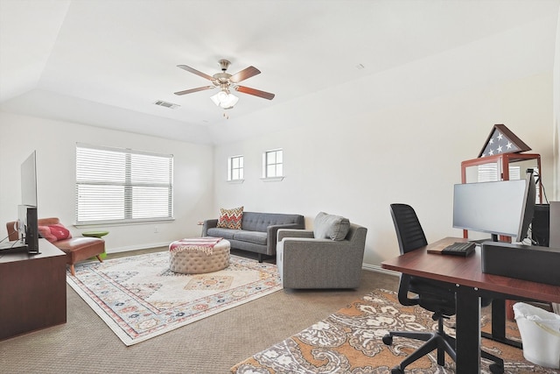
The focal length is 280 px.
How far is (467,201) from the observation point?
219cm

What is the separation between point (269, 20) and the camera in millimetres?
2592

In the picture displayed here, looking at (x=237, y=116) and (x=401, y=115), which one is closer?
(x=401, y=115)

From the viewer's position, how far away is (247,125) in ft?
19.5

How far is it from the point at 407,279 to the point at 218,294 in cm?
215

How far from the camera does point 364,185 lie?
441 centimetres

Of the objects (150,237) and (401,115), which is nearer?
(401,115)

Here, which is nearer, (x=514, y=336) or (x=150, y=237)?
(x=514, y=336)

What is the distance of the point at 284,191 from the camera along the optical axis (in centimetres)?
558

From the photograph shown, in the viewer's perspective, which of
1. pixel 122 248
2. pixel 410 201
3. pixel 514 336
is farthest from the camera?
pixel 122 248

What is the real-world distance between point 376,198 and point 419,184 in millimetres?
649

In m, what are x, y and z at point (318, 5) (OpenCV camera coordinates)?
(0.33, -1.56, 2.39)

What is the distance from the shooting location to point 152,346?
6.98 ft

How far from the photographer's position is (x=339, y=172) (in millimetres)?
4711

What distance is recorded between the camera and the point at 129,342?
2178mm

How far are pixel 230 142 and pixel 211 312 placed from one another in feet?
15.3

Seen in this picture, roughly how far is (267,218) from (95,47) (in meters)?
3.78

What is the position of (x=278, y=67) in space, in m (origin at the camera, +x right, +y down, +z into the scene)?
(-0.02, -1.53, 3.53)

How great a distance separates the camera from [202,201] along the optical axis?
7.04 metres

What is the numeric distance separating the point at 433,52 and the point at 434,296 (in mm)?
2711

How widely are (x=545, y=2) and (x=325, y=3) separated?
1821mm

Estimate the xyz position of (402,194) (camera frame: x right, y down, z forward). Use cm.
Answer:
(177, 11, 400)

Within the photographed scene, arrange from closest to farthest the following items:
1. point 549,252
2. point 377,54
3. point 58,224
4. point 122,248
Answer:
1. point 549,252
2. point 377,54
3. point 58,224
4. point 122,248
